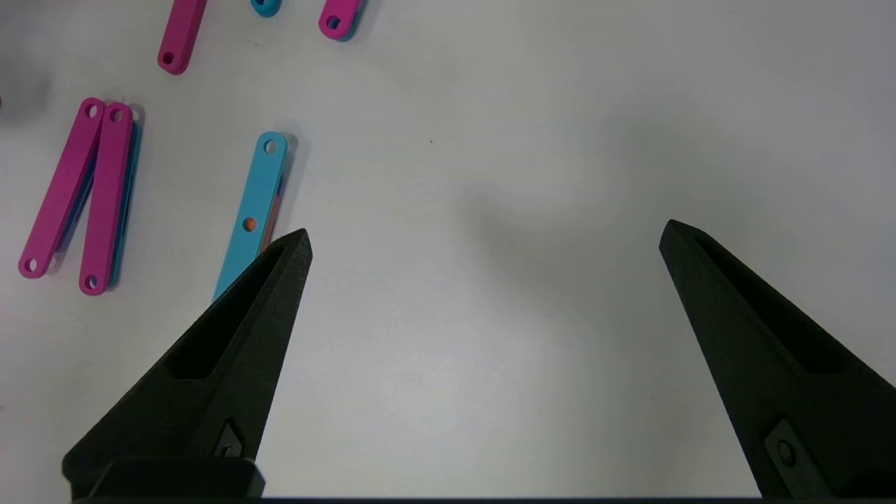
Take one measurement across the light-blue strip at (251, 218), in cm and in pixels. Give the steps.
Actual size ≈ 2.3 cm
Opposite edges: (237, 214), (274, 224)
Size in the image = √((274 − 237)² + (224 − 214)²) = 38 px
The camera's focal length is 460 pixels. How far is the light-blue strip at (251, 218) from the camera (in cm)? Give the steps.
Depth = focal length × actual size ÷ size in the image = 460 × 2.3 ÷ 38 = 27.8 cm
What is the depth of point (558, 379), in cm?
25.6
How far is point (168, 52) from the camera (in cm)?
30.1
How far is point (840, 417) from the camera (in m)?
0.067
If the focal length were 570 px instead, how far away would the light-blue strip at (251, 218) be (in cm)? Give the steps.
Depth = focal length × actual size ÷ size in the image = 570 × 2.3 ÷ 38 = 34.5 cm
